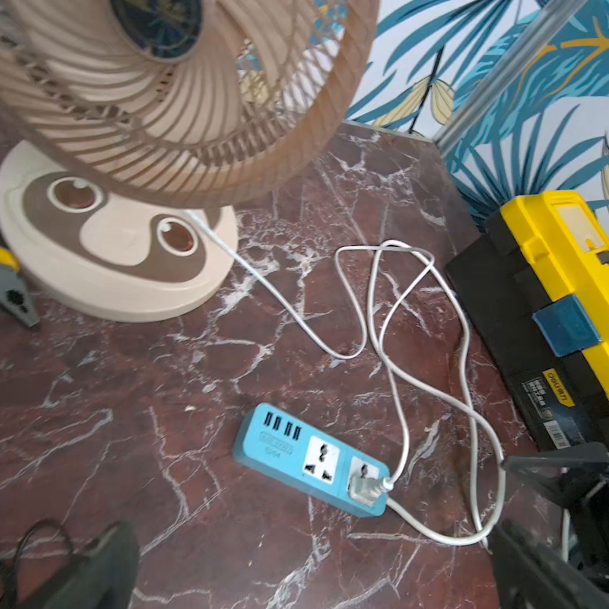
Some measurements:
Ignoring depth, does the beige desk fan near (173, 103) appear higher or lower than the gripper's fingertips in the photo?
higher
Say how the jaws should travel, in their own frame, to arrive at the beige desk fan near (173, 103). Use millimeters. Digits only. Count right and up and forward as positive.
[-86, 101, 197]
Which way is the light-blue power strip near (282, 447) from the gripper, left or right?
left
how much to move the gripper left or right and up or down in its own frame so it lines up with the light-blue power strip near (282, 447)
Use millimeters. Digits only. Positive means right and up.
[-28, -160]
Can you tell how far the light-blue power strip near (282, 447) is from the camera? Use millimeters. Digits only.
341
